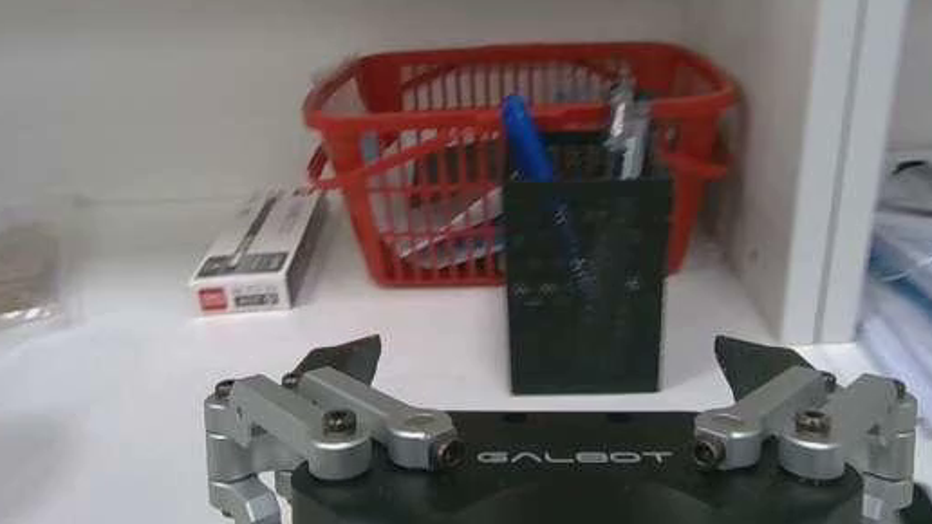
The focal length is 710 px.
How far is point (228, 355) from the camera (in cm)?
37.7
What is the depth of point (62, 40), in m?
0.535
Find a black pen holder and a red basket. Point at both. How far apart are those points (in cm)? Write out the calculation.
Black pen holder: pixel (584, 282), depth ≈ 31.2 cm
Red basket: pixel (398, 118), depth ≈ 36.9 cm
Offset in the image plane ≈ 12.0 cm
Depth offset = 36.9 - 31.2 = 5.7 cm
Total distance = sqrt(offset in the image plane^2 + depth offset^2) = sqrt(12.0^2 + 5.7^2) = 13.3 cm
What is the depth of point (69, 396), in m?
0.349
